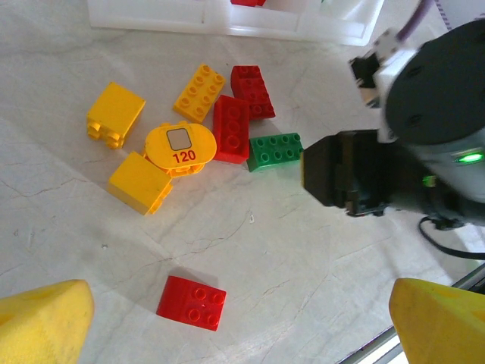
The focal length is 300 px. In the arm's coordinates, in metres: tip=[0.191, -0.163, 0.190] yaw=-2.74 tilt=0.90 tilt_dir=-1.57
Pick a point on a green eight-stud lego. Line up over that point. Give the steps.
Green eight-stud lego: pixel (275, 149)
Spot straight below the gripper: (144, 294)
Gap right in the image ≈ 0.113 m
Gap up in the image ≈ 0.141 m
Image right, in the arm's axes = (cos(yaw), sin(yaw)) = (cos(-2.74), sin(-2.74)) = (-0.920, -0.391)
Image up, in the arm's axes = (-sin(yaw), cos(yaw)) = (0.391, -0.920)
Move = gap right · image right + gap up · image up = 0.113 · (-0.920, -0.391) + 0.141 · (0.391, -0.920) = (-0.049, -0.174) m
Target = tip + move = (0.191, -0.163) + (-0.049, -0.174) = (0.142, -0.337) m
Length of the move = √((-0.049)² + (-0.174)²) = 0.181 m
Lined up already (within 0.02 m)? 0.181 ≥ 0.02, so no
